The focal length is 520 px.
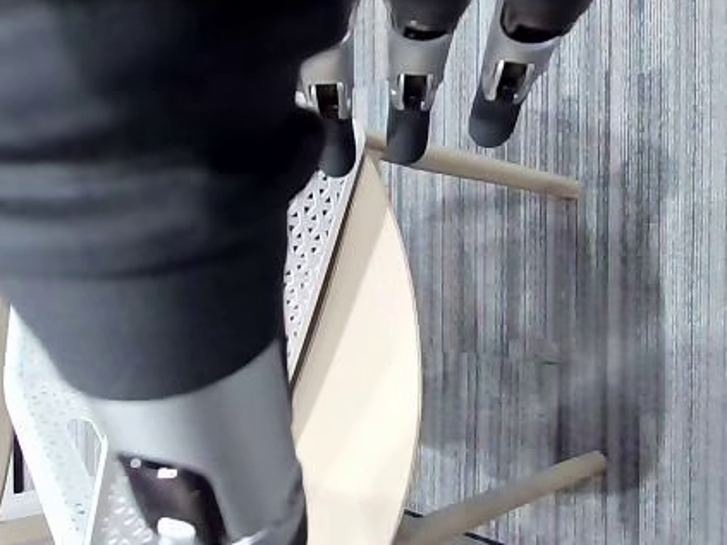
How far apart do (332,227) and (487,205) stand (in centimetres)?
47.0

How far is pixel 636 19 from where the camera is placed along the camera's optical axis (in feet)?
1.955

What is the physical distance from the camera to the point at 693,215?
1.843 feet

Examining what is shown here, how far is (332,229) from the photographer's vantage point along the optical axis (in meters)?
0.353

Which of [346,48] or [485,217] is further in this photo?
[485,217]

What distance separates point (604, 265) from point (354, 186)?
0.422m

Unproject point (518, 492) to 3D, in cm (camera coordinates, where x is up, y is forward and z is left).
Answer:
(-22.6, 53.2, -15.9)

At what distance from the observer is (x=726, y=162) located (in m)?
0.536

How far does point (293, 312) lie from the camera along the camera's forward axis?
36.7cm

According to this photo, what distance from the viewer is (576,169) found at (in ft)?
2.166

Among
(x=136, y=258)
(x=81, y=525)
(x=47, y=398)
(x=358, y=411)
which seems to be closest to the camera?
(x=136, y=258)

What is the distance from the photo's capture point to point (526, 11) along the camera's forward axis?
113 mm

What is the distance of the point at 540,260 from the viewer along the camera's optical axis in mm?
706

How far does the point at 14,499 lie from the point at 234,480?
64.5 centimetres

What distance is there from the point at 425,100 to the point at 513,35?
4.5 centimetres

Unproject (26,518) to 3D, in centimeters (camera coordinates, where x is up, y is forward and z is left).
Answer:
(-25.2, 56.3, 34.4)

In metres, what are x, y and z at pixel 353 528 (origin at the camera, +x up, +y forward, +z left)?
(-0.180, 0.374, 0.007)

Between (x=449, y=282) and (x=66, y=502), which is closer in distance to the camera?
(x=66, y=502)

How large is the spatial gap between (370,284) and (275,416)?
0.922ft

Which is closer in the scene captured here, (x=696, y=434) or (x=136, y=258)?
(x=136, y=258)

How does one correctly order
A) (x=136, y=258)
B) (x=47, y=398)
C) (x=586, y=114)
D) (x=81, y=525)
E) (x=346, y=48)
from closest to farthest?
1. (x=136, y=258)
2. (x=346, y=48)
3. (x=81, y=525)
4. (x=47, y=398)
5. (x=586, y=114)

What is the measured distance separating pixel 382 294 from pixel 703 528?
509mm

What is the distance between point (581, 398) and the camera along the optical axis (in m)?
0.670
